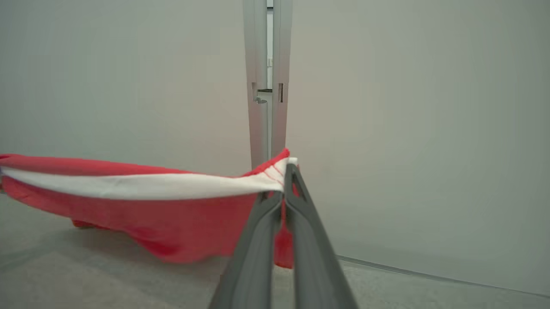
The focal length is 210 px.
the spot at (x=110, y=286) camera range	20 centimeters
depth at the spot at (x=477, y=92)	33 centimeters
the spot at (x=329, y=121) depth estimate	40 centimeters
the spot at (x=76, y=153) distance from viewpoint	58 centimeters
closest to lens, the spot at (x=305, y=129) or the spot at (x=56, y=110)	the spot at (x=305, y=129)
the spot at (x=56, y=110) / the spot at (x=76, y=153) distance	13 centimeters
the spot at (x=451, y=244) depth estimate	47 centimeters
